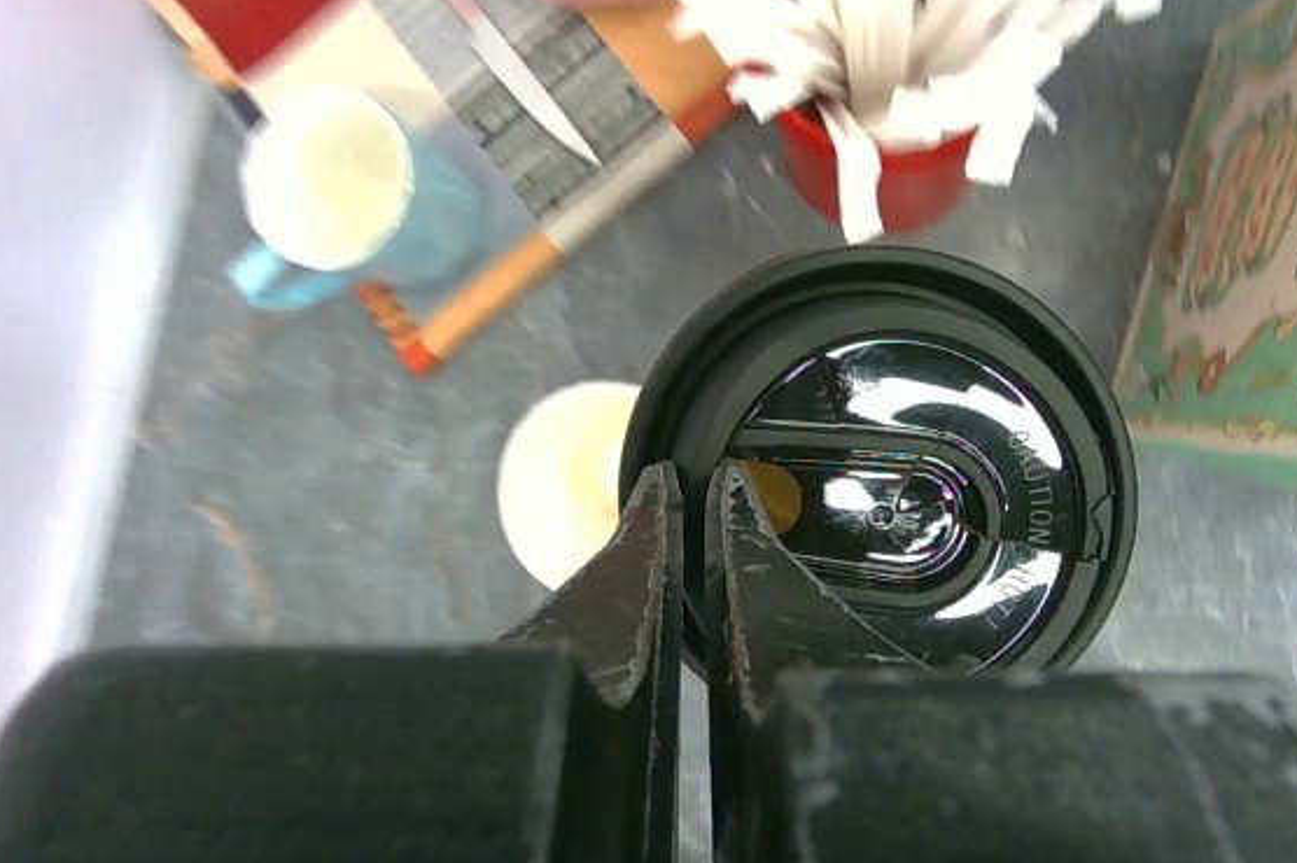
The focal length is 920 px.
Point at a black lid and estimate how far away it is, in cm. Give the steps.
Pixel: (924, 432)
Endpoints: (627, 447), (1133, 464)
Apparent size = √((1133 - 627)² + (464 - 447)²) = 506 px
Real size ≈ 8.4 cm
Distance from the camera = focal length × real size / apparent size = 920 × 8.4 / 506 = 15.3 cm
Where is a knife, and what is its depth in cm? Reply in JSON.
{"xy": [500, 59], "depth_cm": 52.5}
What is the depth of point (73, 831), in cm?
3.0
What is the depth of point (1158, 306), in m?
0.429
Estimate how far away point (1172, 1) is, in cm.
46.9
